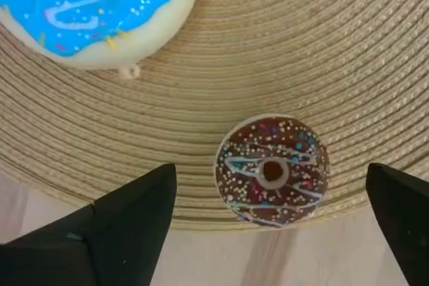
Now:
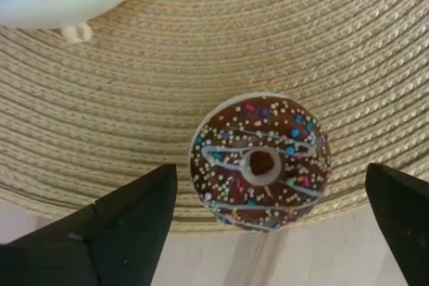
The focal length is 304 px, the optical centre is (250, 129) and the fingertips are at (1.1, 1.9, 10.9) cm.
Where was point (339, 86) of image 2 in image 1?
[337, 107]
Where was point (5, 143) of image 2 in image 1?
[69, 157]
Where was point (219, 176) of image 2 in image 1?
[238, 181]
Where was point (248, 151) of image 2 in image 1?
[262, 161]
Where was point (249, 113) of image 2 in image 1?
[262, 130]
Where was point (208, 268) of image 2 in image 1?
[228, 263]
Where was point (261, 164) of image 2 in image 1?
[272, 171]
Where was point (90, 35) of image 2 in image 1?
[138, 72]
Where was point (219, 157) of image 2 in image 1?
[238, 166]
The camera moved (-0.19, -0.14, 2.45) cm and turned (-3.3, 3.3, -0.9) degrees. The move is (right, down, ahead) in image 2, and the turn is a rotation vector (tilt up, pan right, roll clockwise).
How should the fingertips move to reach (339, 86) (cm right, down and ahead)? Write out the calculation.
Same point in image 1: (337, 107)
Lens distortion: small
Without the rotation = (337, 107) rotated by (3.3, -3.3, 0.9) degrees = (319, 91)
Parallax in x = 319 − 339 = -20 px
Pixels from centre = 319 − 250 = 69 px
Depth = (focal length × move right − pixels from centre × move ahead) ÷ parallax = (304 × (-0.19) − 69 × 2.45) ÷ (-20) = (-57.76 − 169.05) ÷ (-20) = -226.81 ÷ (-20) = 11.3 cm
Right of the camera = (x − centre x) × depth ÷ focal length = (339 − 250) × 11.3 ÷ 304 = 3.3 cm
Down from the camera = (y − centre y) × depth ÷ focal length = (86 − 129) × 11.3 ÷ 304 = -1.6 cm
Offset = (right, down, depth) − fingertips = (3.3, -1.6, 11.3) − (1.1, 1.9, 10.9) = (2.2, -3.5, 0.4) cm
Would closing now pinch that exact spot? no
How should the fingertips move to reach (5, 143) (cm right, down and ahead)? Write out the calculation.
Same point in image 1: (69, 157)
Lens distortion: small
Without the rotation = (69, 157) rotated by (3.3, -3.3, 0.9) degrees = (45, 137)
Parallax in x = 45 − 5 = 40 px
Pixels from centre = 45 − 250 = -205 px
Depth = (focal length × move right − pixels from centre × move ahead) ÷ parallax = (304 × (-0.19) − (-205) × 2.45) ÷ 40 = (-57.76 − (-502.25)) ÷ 40 = 444.49 ÷ 40 = 11.1 cm
Right of the camera ≈ -9.1 cm
Down from the camera ≈ 0.5 cm
Offset = (right, down, depth) − fingertips = (-9.1, 0.5, 11.1) − (1.1, 1.9, 10.9) = (-10.2, -1.4, 0.2) cm
Would closing now pinch that exact spot? no
